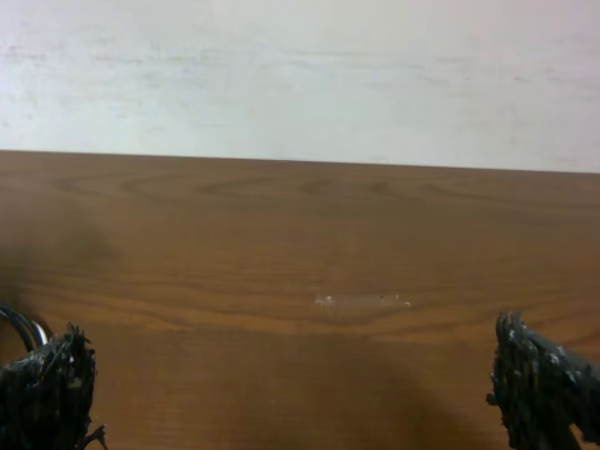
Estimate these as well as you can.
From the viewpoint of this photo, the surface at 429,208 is 502 mm away.
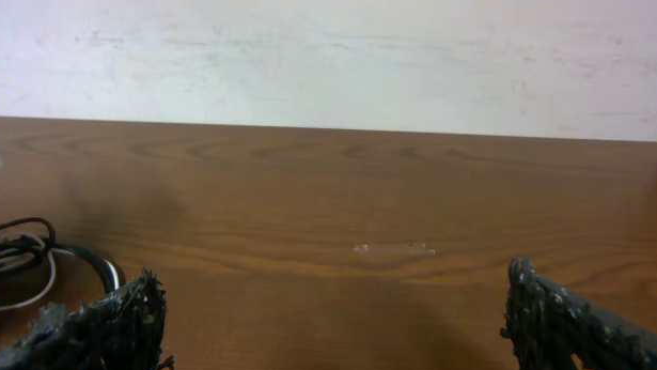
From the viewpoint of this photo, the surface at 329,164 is 508 mm away.
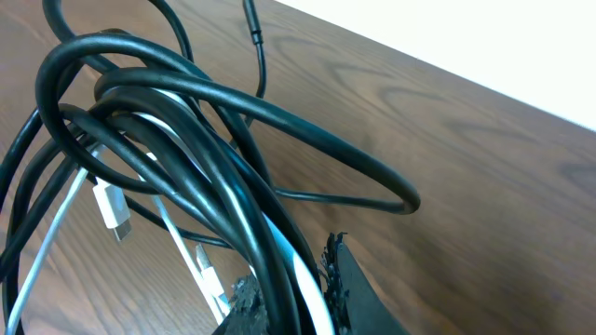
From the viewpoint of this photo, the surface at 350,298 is 64 mm away.
